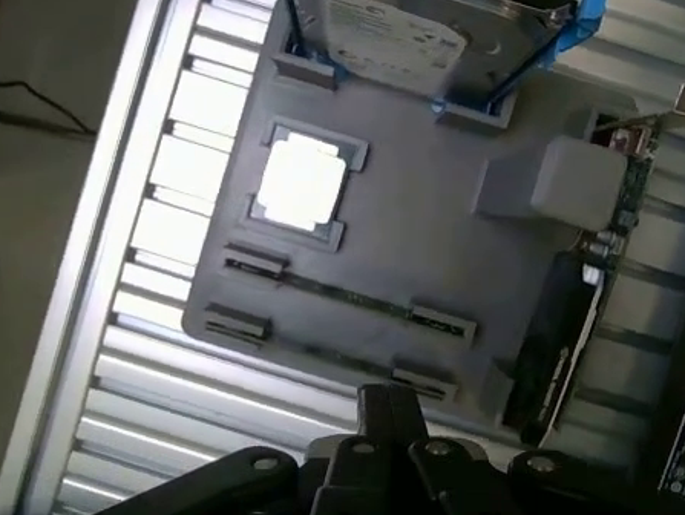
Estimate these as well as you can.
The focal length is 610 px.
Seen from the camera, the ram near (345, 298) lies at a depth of 35 centimeters.
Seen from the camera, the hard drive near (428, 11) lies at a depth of 21 centimeters.
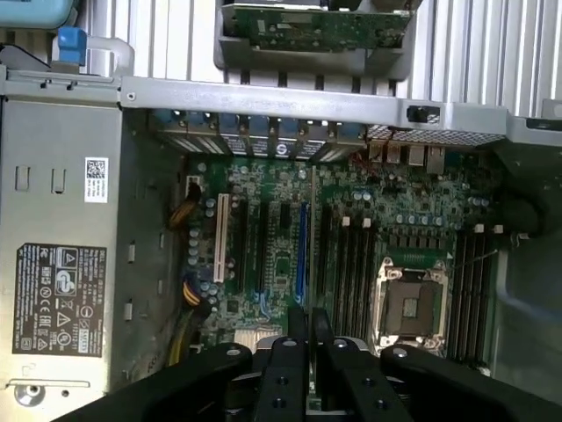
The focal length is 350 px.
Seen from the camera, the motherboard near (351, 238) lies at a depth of 35 centimeters.
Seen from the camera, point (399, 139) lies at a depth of 27 centimeters.
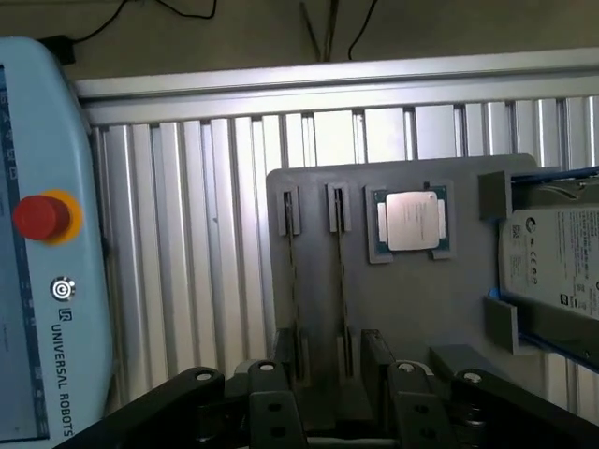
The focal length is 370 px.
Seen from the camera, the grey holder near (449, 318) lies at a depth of 28 centimeters.
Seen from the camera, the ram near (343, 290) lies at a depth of 28 centimeters.
